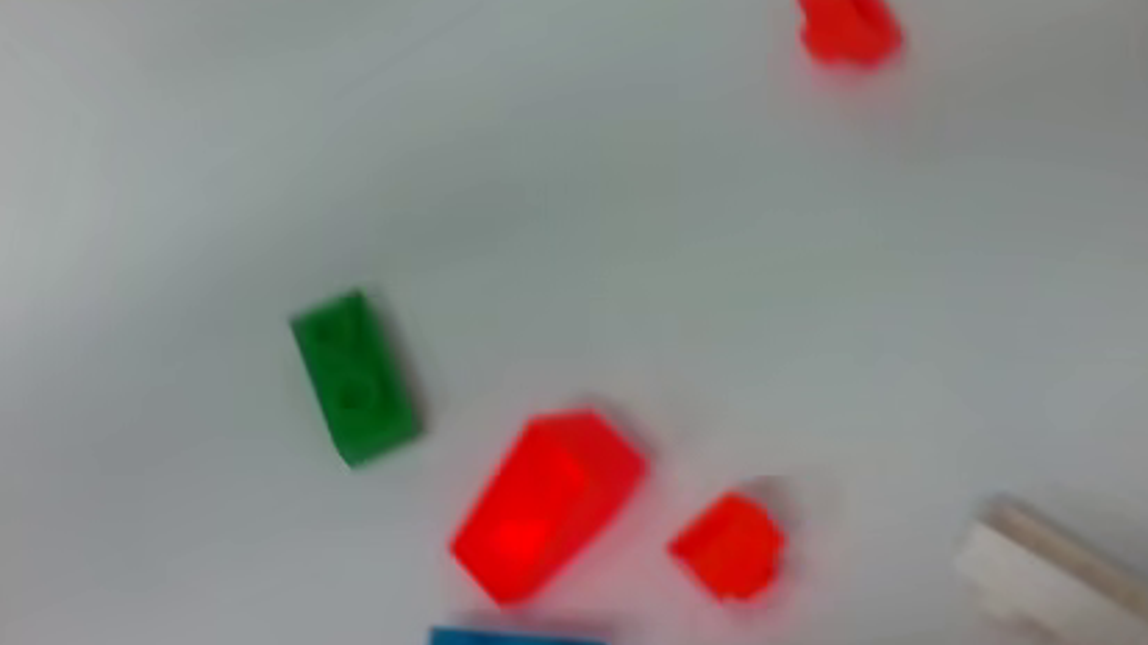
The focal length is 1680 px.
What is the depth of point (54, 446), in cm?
34.1
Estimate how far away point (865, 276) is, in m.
0.315
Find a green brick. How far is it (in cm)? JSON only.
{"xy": [362, 390], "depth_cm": 32.0}
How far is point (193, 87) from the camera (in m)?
0.377
